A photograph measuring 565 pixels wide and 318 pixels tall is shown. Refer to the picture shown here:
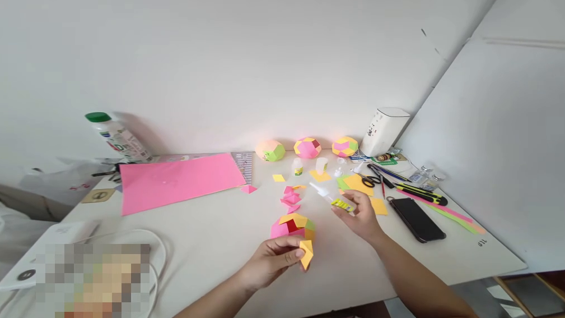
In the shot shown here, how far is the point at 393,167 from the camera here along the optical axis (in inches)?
23.69

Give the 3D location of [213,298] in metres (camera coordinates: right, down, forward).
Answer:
(-0.100, 0.267, 0.241)

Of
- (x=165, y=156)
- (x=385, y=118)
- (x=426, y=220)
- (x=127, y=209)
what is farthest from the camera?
(x=165, y=156)

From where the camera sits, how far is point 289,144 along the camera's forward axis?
2.093 ft

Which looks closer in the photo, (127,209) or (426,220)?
(426,220)

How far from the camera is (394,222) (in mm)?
391

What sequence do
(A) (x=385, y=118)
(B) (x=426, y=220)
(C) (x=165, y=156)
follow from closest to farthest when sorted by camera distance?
(B) (x=426, y=220), (A) (x=385, y=118), (C) (x=165, y=156)

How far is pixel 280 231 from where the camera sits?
12.70 inches

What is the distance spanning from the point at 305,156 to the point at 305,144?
2.25 inches

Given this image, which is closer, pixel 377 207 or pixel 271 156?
pixel 377 207

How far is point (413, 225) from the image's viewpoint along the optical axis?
1.225 ft

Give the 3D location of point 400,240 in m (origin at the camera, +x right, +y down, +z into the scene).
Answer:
(0.268, 0.245, 0.347)

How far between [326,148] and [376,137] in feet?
0.60

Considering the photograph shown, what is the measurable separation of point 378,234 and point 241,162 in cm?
50.0

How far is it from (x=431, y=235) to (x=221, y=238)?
19.14 inches

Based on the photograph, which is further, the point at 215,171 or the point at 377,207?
the point at 215,171

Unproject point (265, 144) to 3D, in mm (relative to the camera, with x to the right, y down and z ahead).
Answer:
(-51, -60, 603)

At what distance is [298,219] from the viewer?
1.097 feet

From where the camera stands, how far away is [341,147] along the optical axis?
24.07 inches

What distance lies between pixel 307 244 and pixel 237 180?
360 mm

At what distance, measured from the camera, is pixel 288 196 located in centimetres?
48.4

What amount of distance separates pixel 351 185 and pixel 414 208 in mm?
188

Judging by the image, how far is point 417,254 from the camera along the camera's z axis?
31.2cm
